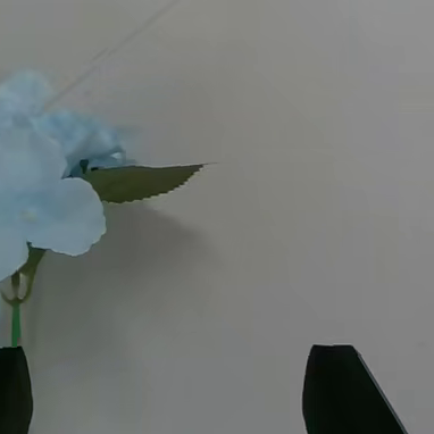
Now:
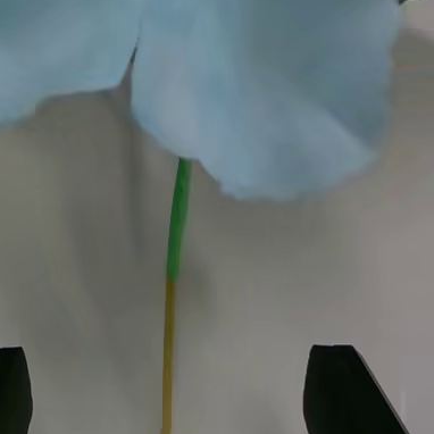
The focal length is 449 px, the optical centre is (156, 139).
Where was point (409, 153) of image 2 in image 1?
[149, 288]
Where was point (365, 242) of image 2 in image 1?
[128, 345]
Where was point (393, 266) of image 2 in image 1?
[144, 358]
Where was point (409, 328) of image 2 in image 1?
[154, 394]
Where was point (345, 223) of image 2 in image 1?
[117, 335]
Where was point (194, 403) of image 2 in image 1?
out of view
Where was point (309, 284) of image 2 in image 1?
[99, 375]
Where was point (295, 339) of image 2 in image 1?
[93, 410]
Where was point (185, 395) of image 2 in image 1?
out of view
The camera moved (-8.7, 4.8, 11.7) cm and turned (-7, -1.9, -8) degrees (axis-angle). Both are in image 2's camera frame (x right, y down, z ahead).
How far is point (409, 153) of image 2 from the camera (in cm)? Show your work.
Same point in image 1: (149, 288)
Lens distortion: small
Without the rotation = (149, 288) rotated by (7, 1.9, 8) degrees = (148, 228)
Disparity in x = 148 − 409 = -261 px
Pixels from centre = 148 − 156 = -8 px
Depth = (focal length × move right − pixels from centre × move ahead) / disparity = (449 × (-8.7) − (-8) × 11.7) / (-261) = (-3906.3 − (-93.6)) / (-261) = -3812.7 / (-261) = 14.6 cm
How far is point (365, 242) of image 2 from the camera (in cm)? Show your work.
Same point in image 1: (128, 345)
Lens distortion: small
Without the rotation = (128, 345) rotated by (7, 1.9, 8) degrees = (121, 277)
Disparity in x = 121 − 365 = -244 px
Pixels from centre = 121 − 156 = -35 px
Depth = (focal length × move right − pixels from centre × move ahead) / disparity = (449 × (-8.7) − (-35) × 11.7) / (-244) = (-3906.3 − (-409.5)) / (-244) = -3496.8 / (-244) = 14.3 cm
